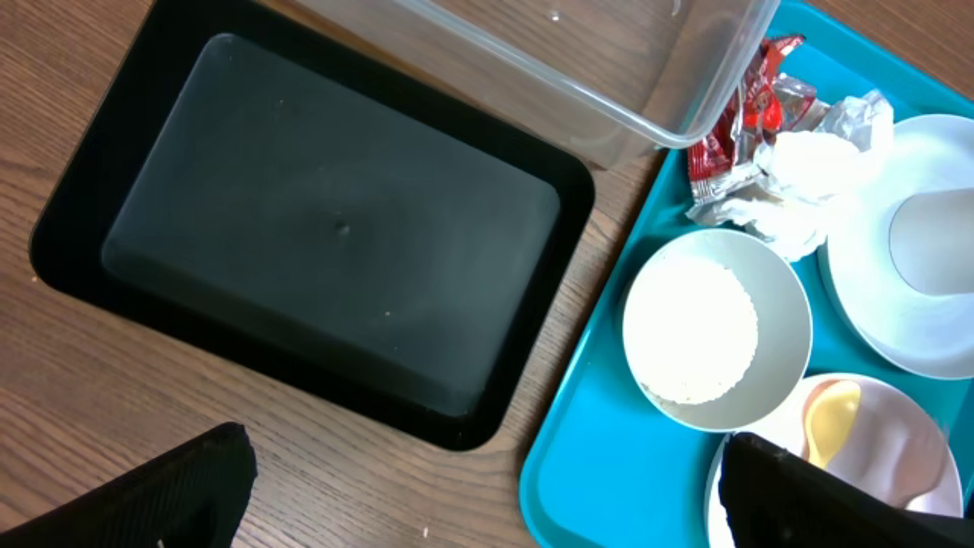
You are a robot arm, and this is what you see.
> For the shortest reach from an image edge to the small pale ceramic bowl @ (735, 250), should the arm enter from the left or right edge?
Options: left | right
right
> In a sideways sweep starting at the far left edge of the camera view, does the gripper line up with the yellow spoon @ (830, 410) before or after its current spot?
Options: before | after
after
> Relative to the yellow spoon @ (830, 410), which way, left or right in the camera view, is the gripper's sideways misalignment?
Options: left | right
left
